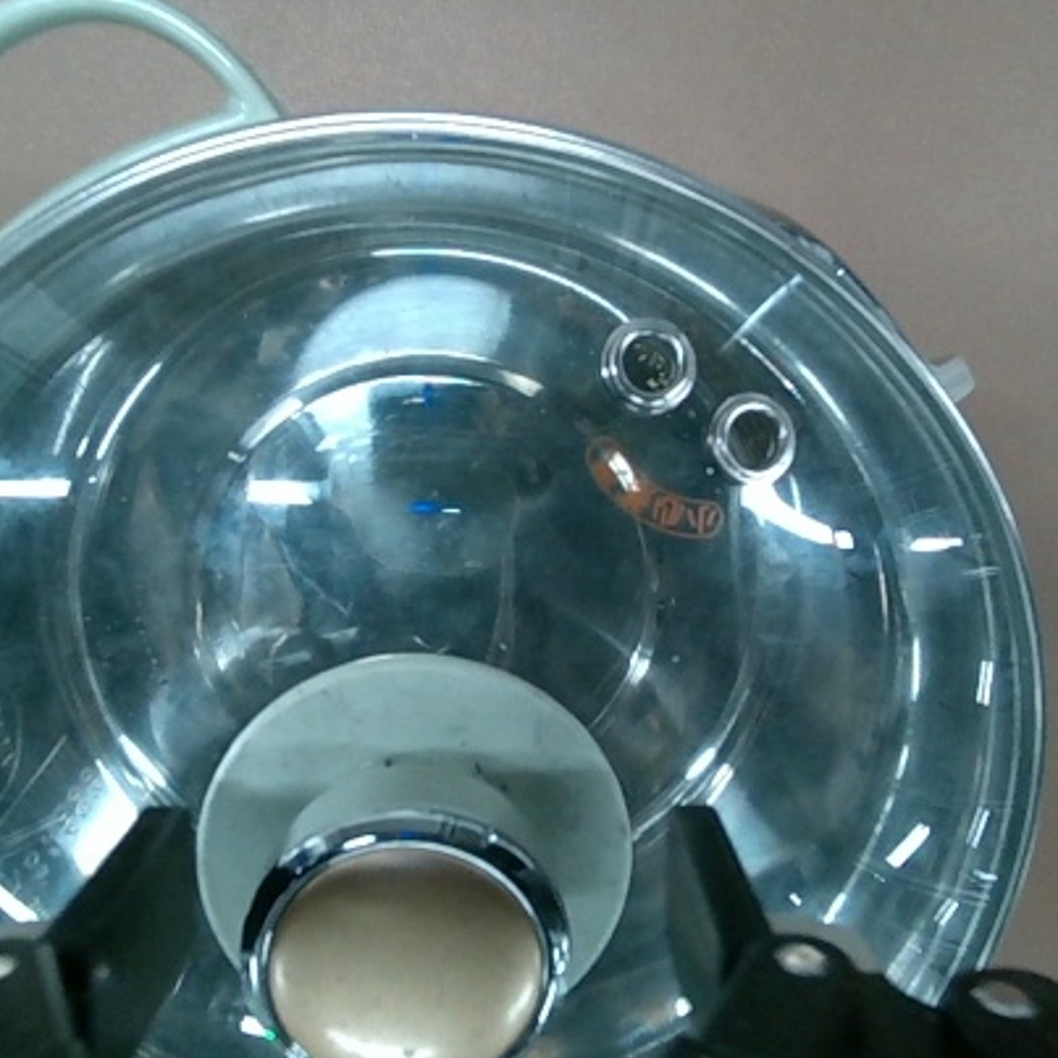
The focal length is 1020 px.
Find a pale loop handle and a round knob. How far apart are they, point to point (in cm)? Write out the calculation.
Pale loop handle: at (27, 14), depth ≈ 17.5 cm
Round knob: at (408, 967), depth ≈ 13.9 cm
Gap in the image plane ≈ 16.2 cm
Depth gap = 17.5 - 13.9 = 3.6 cm
Straight-line distance = sqrt(gap in the image plane^2 + depth gap^2) = sqrt(16.2^2 + 3.6^2) = 16.6 cm
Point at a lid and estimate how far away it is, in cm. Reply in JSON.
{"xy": [51, 573], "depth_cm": 21.3}
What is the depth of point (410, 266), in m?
0.20
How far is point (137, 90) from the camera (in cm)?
29.6
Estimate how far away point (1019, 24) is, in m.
0.30
